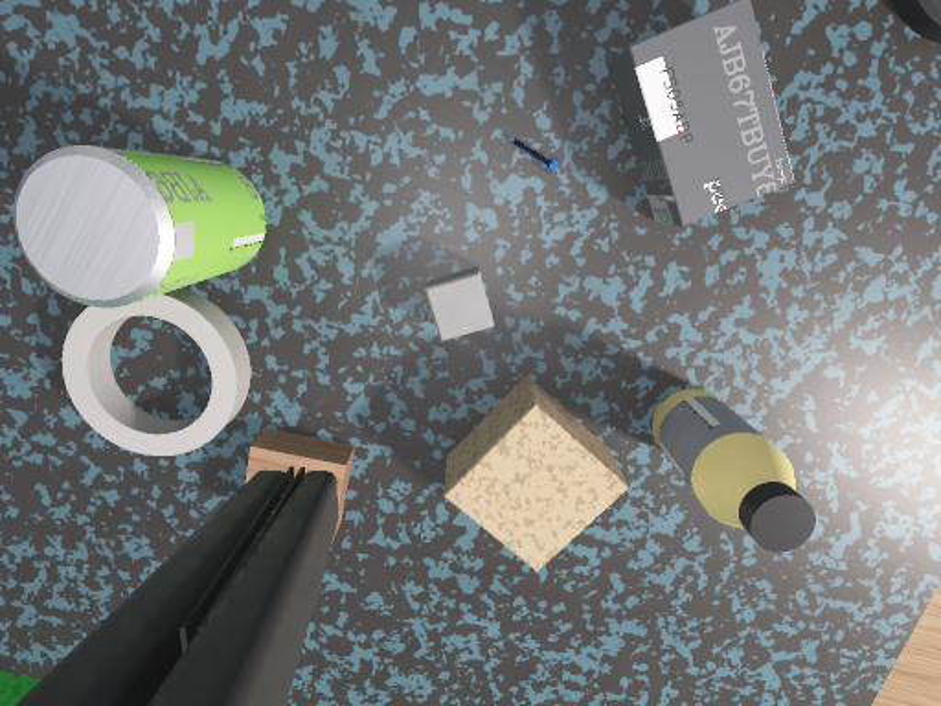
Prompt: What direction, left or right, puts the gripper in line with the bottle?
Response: Right.

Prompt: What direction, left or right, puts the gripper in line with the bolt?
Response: Right.

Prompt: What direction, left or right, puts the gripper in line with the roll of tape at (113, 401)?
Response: Left.

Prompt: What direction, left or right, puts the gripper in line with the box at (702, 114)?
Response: Right.

